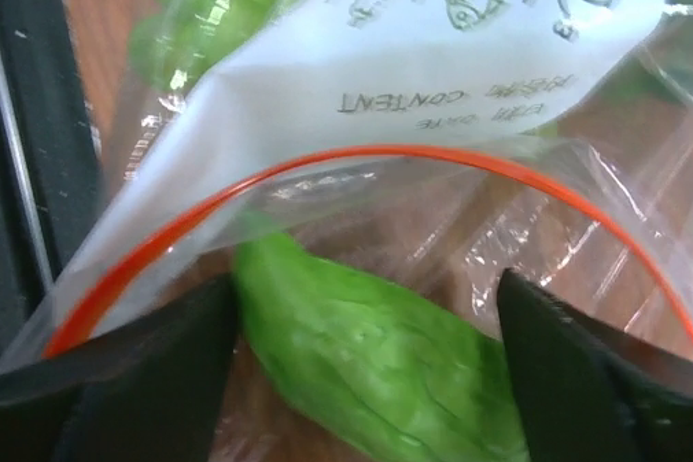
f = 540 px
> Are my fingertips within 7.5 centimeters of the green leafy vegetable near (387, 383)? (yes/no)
yes
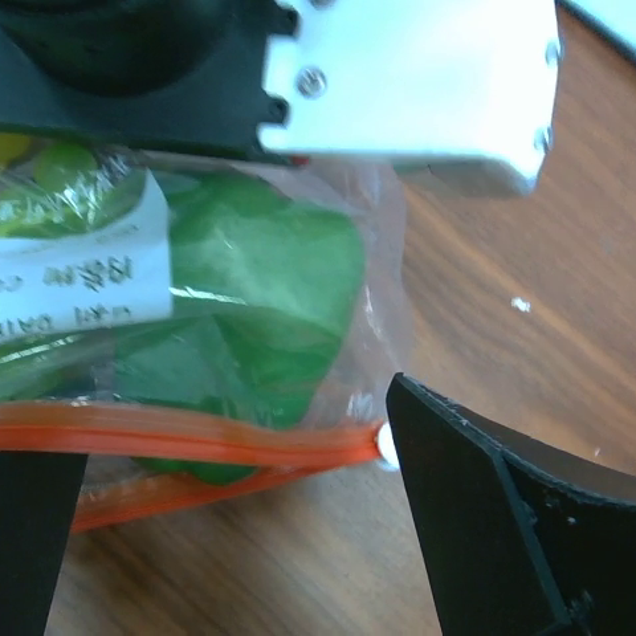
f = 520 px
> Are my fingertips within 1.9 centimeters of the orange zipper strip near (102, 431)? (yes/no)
no
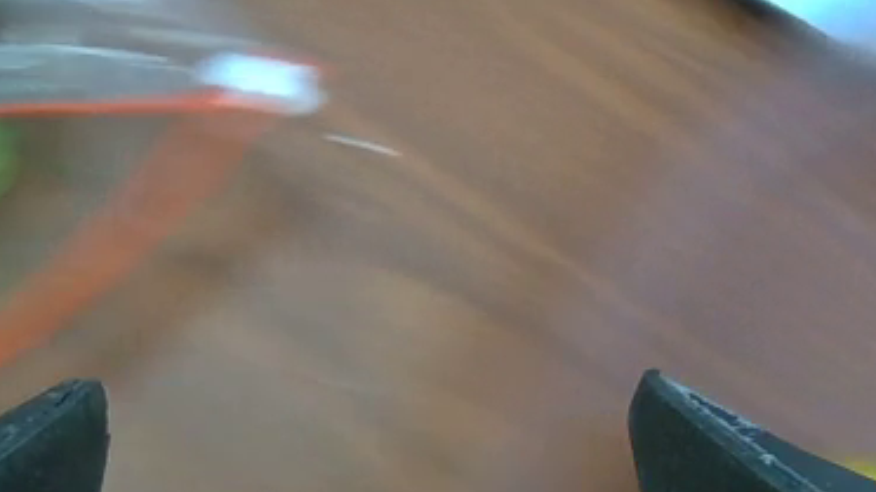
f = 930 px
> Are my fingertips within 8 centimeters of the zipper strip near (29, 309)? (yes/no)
no
